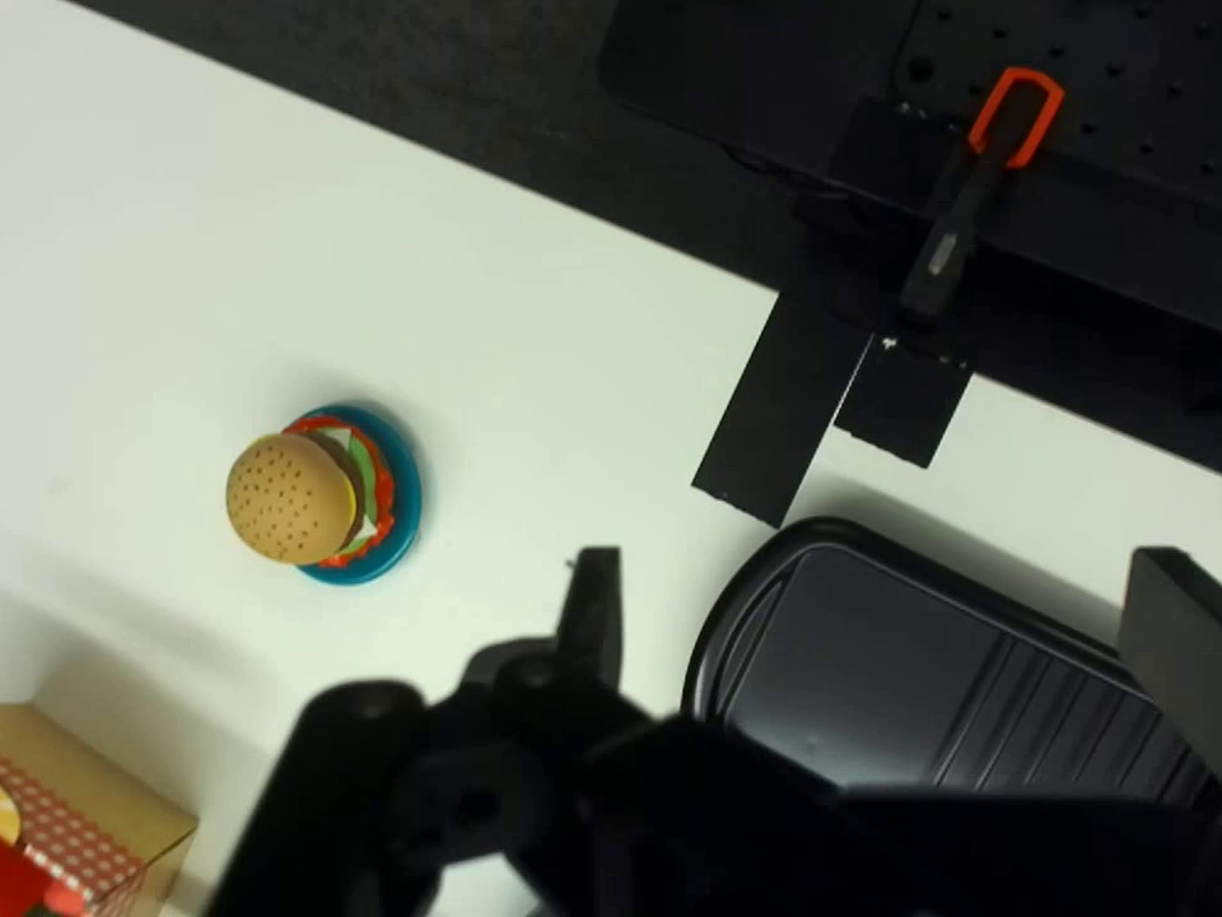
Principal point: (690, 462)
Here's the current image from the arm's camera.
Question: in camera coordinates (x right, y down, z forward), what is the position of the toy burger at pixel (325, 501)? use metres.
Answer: (-0.184, 0.021, 0.473)

